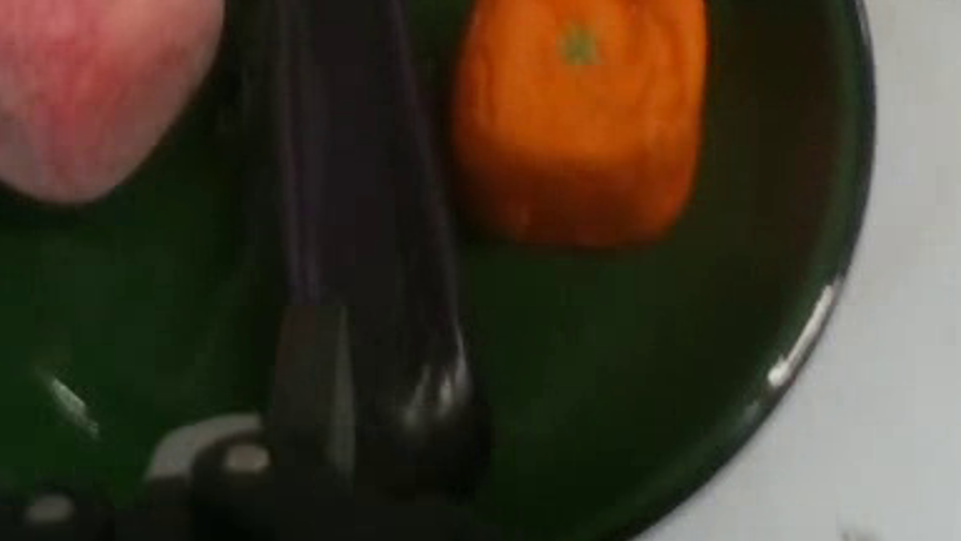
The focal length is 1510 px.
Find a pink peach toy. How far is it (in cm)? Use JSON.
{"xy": [43, 11], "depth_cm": 29.3}
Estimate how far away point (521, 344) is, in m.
0.326
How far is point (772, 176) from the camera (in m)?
0.333
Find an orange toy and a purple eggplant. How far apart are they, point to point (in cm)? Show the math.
Orange toy: at (581, 83), depth ≈ 30.3 cm
Purple eggplant: at (346, 88), depth ≈ 32.0 cm
Difference across the image ≈ 4.8 cm
Depth difference = 32.0 − 30.3 = 1.7 cm
Total distance = √(difference across the image² + depth difference²) = √(4.8² + 1.7²) = 5.1 cm
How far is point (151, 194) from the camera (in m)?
0.338
